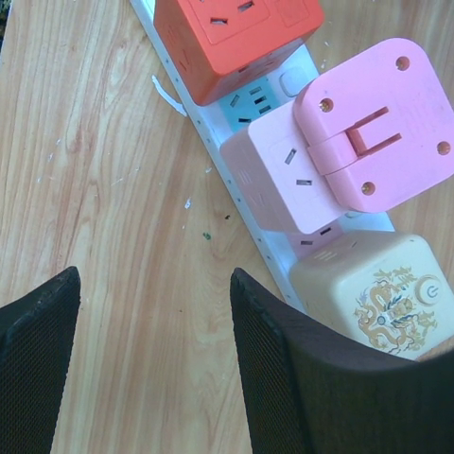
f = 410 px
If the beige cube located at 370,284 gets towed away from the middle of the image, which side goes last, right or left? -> left
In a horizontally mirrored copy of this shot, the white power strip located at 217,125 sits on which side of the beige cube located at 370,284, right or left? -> right
